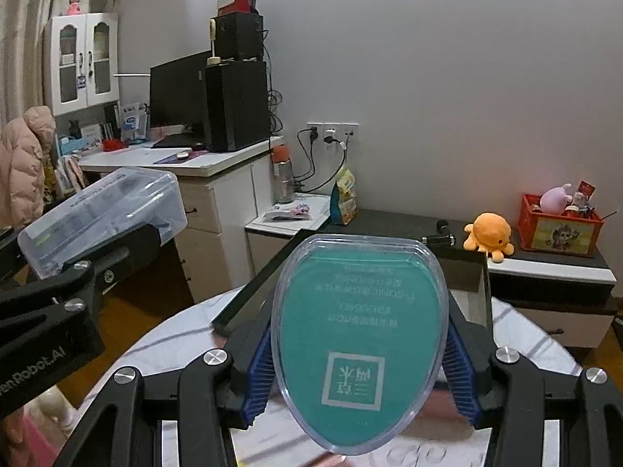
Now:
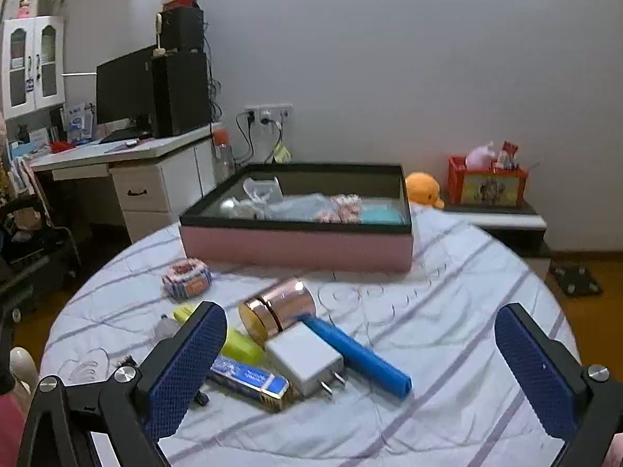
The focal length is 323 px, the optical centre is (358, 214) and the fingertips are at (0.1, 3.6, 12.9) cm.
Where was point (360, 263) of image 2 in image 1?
[426, 412]
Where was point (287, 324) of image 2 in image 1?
out of view
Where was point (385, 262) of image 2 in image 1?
[453, 415]
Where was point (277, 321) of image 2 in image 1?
out of view
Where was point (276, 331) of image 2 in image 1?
out of view
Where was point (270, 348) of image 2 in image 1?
out of view
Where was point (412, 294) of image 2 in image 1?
[477, 460]
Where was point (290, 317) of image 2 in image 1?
out of view
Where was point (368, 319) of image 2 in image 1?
out of view
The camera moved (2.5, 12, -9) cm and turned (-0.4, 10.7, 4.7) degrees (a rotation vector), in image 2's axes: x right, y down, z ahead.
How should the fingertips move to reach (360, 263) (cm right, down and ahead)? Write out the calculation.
Match in image 1: (426, 412)
Lens distortion: too large to triangulate
Depth ~ 34.5 cm
Right of the camera = (x - centre x) * depth / focal length = (360 - 358) * 34.5 / 323 = 0.2 cm
Down from the camera = (y - centre y) * depth / focal length = (263 - 214) * 34.5 / 323 = 5.2 cm
From the fingertips = (right, down, depth) - fingertips = (0.2, 5.2, 34.5) - (0.1, 3.6, 12.9) = (0.1, 1.6, 21.6) cm
Between the fingers? no
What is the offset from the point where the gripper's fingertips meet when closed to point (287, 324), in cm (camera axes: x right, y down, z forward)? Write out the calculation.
Match in image 1: out of view, so can't triangulate
Depth ~ 24.2 cm
Right of the camera ~ -5.6 cm
Down from the camera ~ 8.8 cm
From the fingertips = (right, down, depth) - fingertips = (-5.6, 8.8, 24.2) - (0.1, 3.6, 12.9) = (-5.7, 5.2, 11.3) cm
Between the fingers? no
